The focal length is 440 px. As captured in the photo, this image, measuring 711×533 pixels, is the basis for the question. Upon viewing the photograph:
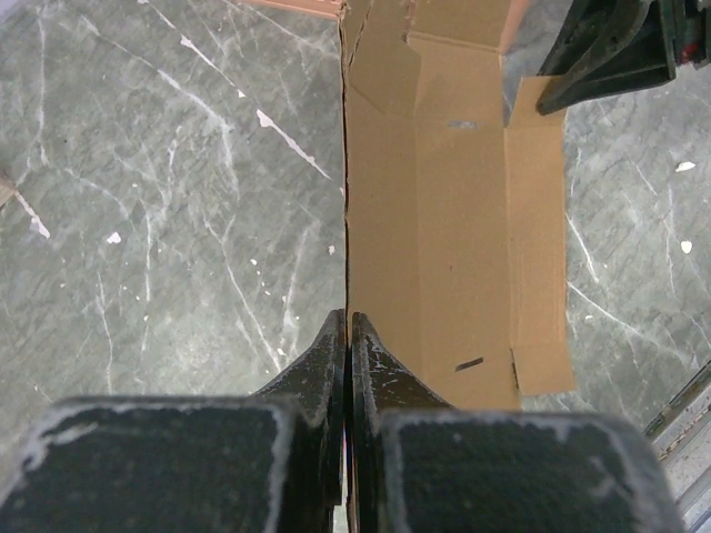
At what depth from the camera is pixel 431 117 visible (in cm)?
31.1

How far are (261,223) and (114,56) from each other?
23.8 centimetres

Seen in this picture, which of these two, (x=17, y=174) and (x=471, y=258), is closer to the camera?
(x=471, y=258)

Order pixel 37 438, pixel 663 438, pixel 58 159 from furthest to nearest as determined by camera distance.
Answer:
pixel 58 159 → pixel 663 438 → pixel 37 438

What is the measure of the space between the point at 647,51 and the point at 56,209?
0.489 meters

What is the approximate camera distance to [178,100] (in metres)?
0.419

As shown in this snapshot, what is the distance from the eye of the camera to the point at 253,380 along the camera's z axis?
0.370m

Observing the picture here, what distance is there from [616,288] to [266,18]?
1.345 ft

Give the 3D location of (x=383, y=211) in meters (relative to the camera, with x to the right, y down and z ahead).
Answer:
(0.020, -0.040, 0.302)

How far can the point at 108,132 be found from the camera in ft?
1.375

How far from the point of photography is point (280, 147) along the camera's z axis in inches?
15.87

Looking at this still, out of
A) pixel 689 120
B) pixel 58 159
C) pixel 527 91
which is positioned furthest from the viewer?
pixel 58 159

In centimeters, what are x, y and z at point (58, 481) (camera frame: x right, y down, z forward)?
(-2.3, 1.6, 3.3)

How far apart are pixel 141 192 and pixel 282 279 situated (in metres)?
0.161

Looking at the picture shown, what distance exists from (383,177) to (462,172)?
0.065m

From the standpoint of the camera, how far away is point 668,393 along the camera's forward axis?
34.5cm

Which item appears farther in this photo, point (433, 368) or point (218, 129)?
point (218, 129)

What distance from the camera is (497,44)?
1.059ft

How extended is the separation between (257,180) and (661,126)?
0.364m

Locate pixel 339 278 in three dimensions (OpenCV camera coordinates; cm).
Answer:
(-1.3, 0.8, 38.0)

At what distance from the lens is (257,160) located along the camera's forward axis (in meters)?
0.403

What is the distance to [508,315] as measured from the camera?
344 millimetres

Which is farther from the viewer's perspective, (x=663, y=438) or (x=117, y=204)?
(x=117, y=204)
